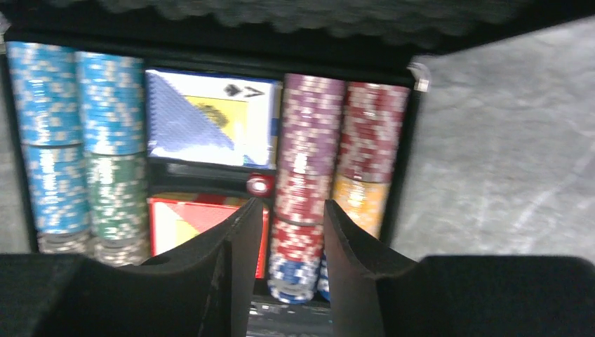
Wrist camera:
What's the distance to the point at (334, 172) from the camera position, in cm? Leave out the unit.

23.2

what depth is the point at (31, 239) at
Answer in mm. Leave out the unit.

243

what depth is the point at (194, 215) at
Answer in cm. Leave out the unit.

24.0

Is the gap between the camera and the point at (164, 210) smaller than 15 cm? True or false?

false

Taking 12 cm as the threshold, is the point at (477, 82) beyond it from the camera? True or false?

true

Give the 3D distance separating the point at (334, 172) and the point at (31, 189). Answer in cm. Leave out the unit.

22.8

